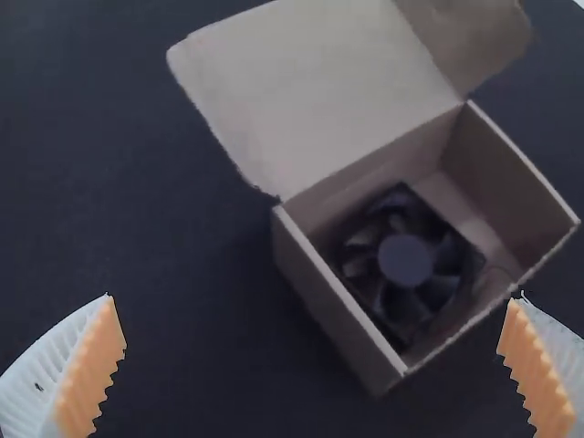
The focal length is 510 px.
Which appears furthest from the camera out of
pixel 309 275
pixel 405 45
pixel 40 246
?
pixel 40 246

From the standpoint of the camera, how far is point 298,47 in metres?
0.32

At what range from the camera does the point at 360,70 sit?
1.068 feet

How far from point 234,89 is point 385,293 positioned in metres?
0.16

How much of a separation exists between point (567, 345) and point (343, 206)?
0.27 m

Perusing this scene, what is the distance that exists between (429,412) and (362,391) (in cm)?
5.2

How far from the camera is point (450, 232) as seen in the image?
13.36 inches

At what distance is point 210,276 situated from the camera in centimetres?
37.2

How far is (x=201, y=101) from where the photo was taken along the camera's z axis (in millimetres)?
216

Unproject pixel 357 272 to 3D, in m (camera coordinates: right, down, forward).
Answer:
(0.028, 0.030, 0.338)

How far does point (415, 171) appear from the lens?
395 mm

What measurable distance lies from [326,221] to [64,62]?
0.36 metres

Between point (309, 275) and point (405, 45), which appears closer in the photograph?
point (309, 275)

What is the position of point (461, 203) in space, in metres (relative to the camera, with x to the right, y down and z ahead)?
(0.123, -0.020, 0.409)

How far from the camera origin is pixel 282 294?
14.55 inches

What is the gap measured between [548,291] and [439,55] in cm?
21.3

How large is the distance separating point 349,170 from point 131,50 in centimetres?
31.5

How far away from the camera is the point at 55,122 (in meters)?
0.43

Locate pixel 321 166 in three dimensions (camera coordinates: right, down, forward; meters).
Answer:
(0.004, -0.038, 0.310)

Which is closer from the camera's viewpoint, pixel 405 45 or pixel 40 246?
pixel 405 45

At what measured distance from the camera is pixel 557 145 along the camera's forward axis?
454 millimetres

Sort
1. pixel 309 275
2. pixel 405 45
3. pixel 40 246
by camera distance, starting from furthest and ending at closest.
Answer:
pixel 40 246 > pixel 405 45 > pixel 309 275

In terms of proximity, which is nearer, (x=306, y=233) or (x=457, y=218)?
(x=306, y=233)
